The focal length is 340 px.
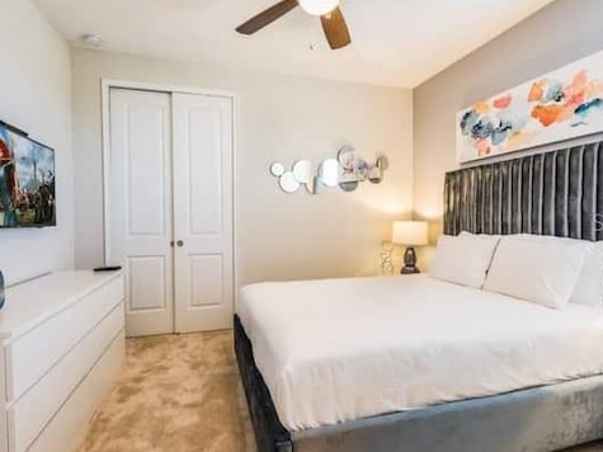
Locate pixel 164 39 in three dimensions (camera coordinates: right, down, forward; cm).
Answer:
(-121, -164, 296)

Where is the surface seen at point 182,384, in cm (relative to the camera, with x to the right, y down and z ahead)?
(-84, 111, 240)

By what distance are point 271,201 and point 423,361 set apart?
253 centimetres

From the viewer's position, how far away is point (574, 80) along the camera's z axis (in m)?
2.36

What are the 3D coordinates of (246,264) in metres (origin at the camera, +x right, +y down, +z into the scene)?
(-0.59, 0.42, 3.67)

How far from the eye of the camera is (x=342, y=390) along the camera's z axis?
139 centimetres

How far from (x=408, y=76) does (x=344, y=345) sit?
11.1 feet

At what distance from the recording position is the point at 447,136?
3.64 meters

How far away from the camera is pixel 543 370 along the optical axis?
169 cm

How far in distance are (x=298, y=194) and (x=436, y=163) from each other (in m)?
1.56

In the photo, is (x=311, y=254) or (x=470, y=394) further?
(x=311, y=254)

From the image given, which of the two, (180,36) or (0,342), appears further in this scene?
(180,36)

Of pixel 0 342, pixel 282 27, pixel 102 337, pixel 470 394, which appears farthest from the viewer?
pixel 282 27

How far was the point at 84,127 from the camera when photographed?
313cm

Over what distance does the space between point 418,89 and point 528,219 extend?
2.18m

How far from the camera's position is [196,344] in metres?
3.17

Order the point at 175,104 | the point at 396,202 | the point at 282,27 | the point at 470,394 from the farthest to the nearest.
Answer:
the point at 396,202 → the point at 175,104 → the point at 282,27 → the point at 470,394

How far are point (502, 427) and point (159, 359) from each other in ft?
7.97

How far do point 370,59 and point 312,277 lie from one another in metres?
2.35

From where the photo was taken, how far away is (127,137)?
10.8ft

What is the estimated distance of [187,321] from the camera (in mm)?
3494

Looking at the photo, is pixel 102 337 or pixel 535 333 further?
pixel 102 337

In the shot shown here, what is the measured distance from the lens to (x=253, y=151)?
11.9ft
